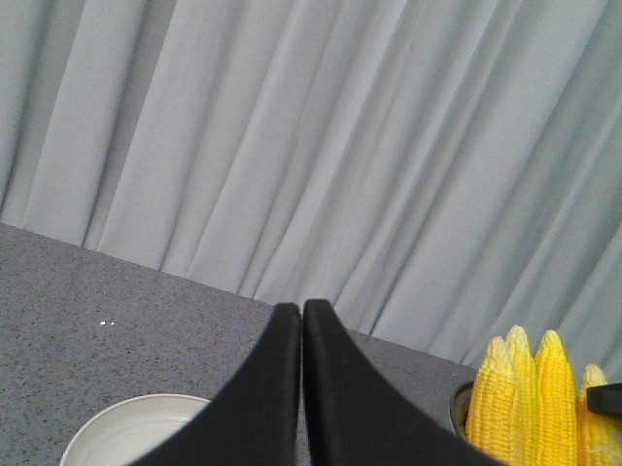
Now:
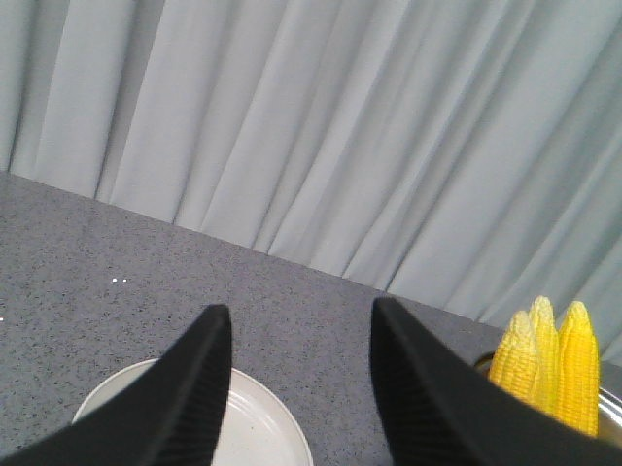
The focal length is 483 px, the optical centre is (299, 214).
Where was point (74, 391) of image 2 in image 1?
[63, 428]
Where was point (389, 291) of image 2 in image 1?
[372, 335]
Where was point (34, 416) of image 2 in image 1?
[23, 452]
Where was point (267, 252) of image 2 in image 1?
[253, 298]
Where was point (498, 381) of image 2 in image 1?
[479, 404]
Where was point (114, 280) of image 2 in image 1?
[102, 323]
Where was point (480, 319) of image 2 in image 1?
[464, 362]
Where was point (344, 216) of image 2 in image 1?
[327, 260]
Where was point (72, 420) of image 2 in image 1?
[62, 457]
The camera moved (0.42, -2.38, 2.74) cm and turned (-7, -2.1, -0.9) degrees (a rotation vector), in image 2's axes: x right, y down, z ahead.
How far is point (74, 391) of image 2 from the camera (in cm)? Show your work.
Same point in image 1: (63, 428)
Lens distortion: small
Without the rotation = (63, 428) rotated by (7, 2.1, 0.9) degrees = (92, 355)
Shift in y = 355 - 391 = -36 px
Pixels from centre = 355 - 214 = 141 px
Depth = (focal length · move down - pixels from centre · move ahead) / shift = (483 · (-2.38) - 141 · 2.74) / (-36) = (-1149.54 - 386.34) / (-36) = -1535.88 / (-36) = 42.7 cm
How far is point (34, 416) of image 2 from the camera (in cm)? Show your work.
Same point in image 1: (23, 452)
Lens distortion: small
Without the rotation = (23, 452) rotated by (7, 2.1, 0.9) degrees = (56, 375)
Shift in y = 375 - 416 = -41 px
Pixels from centre = 375 - 214 = 161 px
Depth = (focal length · move down - pixels from centre · move ahead) / shift = (483 · (-2.38) - 161 · 2.74) / (-41) = (-1149.54 - 441.14) / (-41) = -1590.68 / (-41) = 38.8 cm
